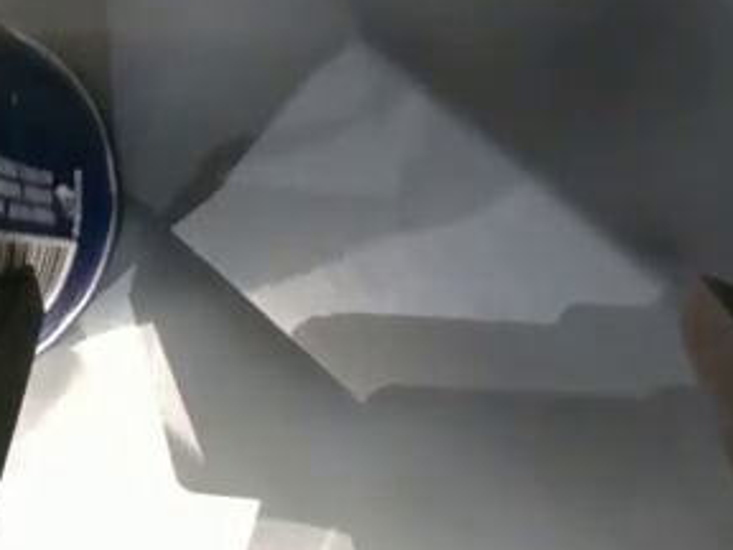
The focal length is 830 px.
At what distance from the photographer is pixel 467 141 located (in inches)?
6.77

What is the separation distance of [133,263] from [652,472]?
115mm

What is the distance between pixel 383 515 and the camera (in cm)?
16.9

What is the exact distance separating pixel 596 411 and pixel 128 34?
0.413 feet

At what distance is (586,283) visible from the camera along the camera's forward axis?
16.8 centimetres

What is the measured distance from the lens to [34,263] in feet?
0.439

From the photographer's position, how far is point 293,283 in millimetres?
173

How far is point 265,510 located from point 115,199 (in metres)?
0.072

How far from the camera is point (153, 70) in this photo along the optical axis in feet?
0.585

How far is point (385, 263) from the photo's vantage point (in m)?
0.172

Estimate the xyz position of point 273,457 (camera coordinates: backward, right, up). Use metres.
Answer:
(-0.172, -0.020, -0.038)

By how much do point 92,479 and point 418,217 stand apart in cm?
9.1

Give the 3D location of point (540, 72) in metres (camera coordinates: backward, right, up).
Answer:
(-0.171, 0.034, 0.040)

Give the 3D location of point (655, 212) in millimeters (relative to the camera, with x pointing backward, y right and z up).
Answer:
(-168, 56, 12)

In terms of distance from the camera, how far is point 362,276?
6.78 inches

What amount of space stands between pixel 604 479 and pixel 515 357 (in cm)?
3.0

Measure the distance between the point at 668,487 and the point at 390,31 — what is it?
0.350ft

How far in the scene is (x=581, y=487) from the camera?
0.545ft
